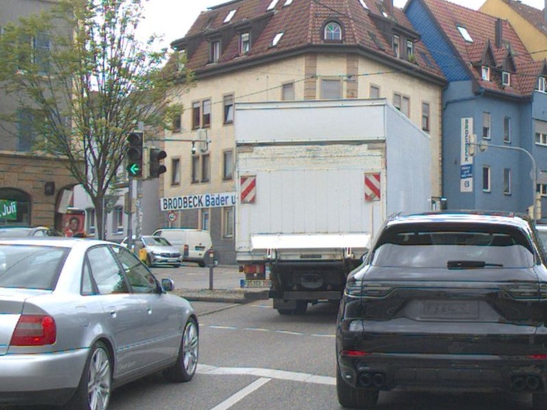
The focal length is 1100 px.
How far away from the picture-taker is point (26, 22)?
45121 millimetres

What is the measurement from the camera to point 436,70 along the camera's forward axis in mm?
69372

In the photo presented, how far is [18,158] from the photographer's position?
4835 cm

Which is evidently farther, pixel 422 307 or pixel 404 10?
pixel 404 10

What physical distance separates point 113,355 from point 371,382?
201 cm

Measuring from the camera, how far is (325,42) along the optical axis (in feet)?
199

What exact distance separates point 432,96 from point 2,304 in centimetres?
6292

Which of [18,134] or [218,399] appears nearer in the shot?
[218,399]

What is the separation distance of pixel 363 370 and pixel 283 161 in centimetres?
975

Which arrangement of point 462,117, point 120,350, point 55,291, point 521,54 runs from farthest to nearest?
point 521,54, point 462,117, point 120,350, point 55,291

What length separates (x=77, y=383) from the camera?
26.3 feet

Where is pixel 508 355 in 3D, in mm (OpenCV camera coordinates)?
(1767, 1088, 8146)

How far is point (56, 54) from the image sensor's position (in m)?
43.7

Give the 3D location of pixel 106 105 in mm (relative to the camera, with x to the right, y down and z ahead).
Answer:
(-6266, -3616, 42988)

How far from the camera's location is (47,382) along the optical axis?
766 centimetres

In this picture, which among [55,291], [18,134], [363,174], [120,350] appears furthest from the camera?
[18,134]

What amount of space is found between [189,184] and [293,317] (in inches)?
2017

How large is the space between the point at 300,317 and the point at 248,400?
9575mm

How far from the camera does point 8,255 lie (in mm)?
9017

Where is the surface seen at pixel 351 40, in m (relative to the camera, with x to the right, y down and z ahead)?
(4.32, -8.63, 60.62)

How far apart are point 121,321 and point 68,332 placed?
1022mm

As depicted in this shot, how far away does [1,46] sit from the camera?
43396 mm
